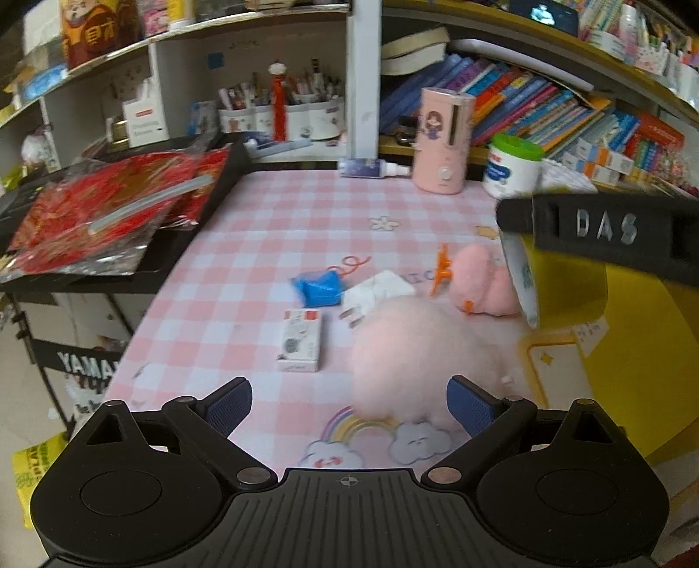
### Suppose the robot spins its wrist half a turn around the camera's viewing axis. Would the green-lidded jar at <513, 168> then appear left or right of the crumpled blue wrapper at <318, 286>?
Left.

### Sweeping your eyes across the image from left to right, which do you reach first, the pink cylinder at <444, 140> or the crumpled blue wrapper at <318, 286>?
The crumpled blue wrapper.

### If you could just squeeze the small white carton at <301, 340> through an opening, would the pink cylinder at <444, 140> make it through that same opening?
No.

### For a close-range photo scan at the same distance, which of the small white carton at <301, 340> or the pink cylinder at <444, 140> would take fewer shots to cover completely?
The small white carton.

